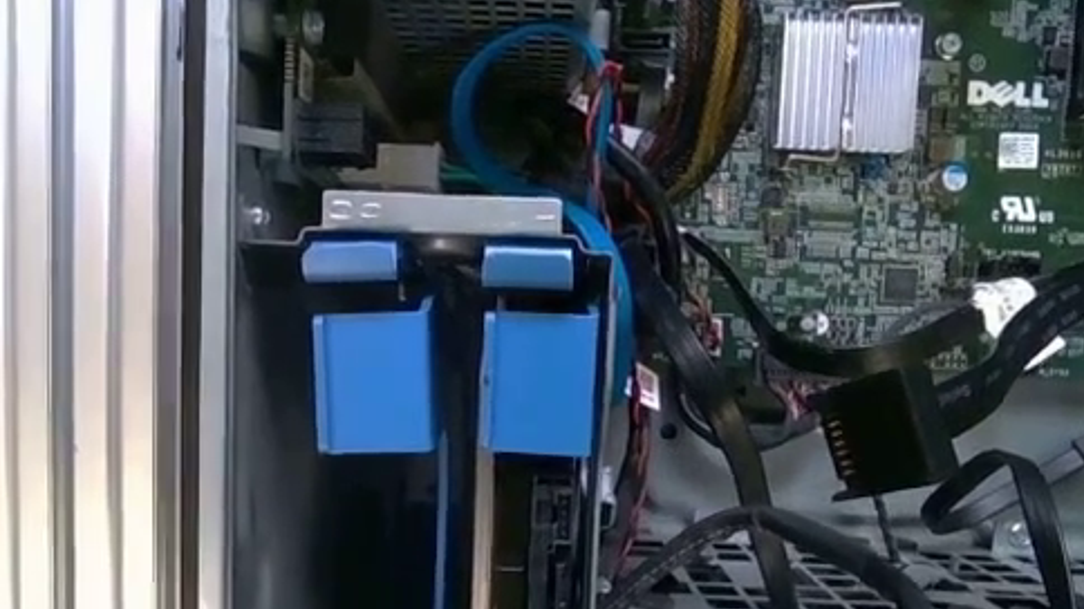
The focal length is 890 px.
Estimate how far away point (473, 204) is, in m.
0.162
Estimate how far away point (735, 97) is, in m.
0.216
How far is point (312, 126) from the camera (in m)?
0.176
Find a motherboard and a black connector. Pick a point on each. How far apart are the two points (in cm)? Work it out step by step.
Motherboard: at (1026, 177), depth ~ 28.8 cm
Black connector: at (872, 446), depth ~ 10.7 cm
Offset across the image ~ 15.1 cm
Depth offset = 28.8 - 10.7 = 18.1 cm
Straight-line distance = sqrt(offset across the image**2 + depth offset**2) = sqrt(15.1**2 + 18.1**2) = 23.6 cm
